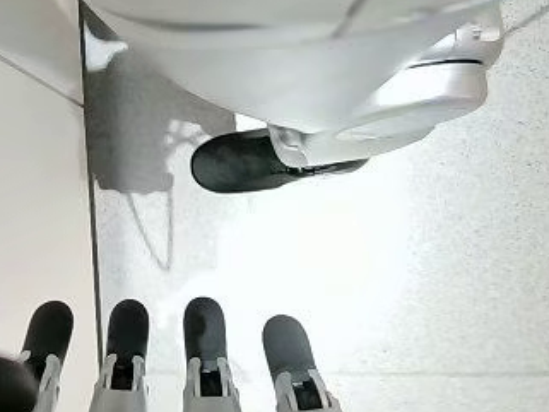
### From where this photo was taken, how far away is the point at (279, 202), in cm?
approximately 56.3 cm

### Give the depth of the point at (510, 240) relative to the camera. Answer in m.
approximately 0.583 m

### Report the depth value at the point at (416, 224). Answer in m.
approximately 0.575 m

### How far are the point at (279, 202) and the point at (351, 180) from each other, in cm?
approximately 7.2 cm

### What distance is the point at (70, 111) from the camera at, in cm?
approximately 43.7 cm

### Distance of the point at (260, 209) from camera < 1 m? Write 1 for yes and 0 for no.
1

